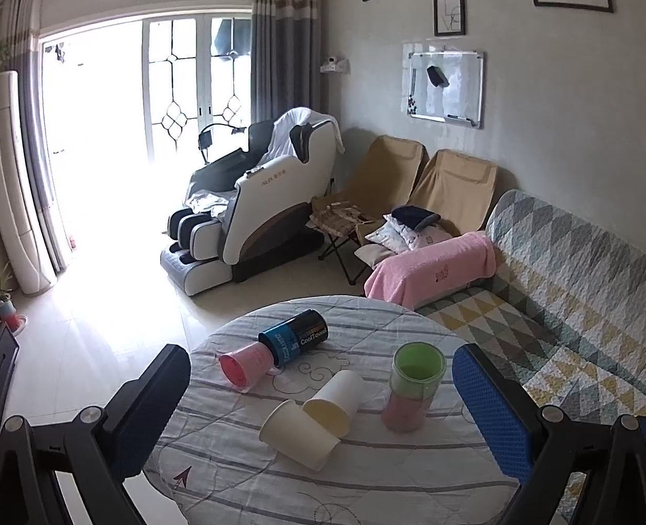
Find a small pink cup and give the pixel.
column 241, row 367
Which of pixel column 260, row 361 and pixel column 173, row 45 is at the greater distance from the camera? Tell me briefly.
Looks like pixel column 173, row 45.
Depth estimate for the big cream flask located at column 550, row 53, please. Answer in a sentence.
I can't tell, because I don't see any big cream flask.
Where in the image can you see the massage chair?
column 264, row 204
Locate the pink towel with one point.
column 435, row 268
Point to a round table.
column 378, row 510
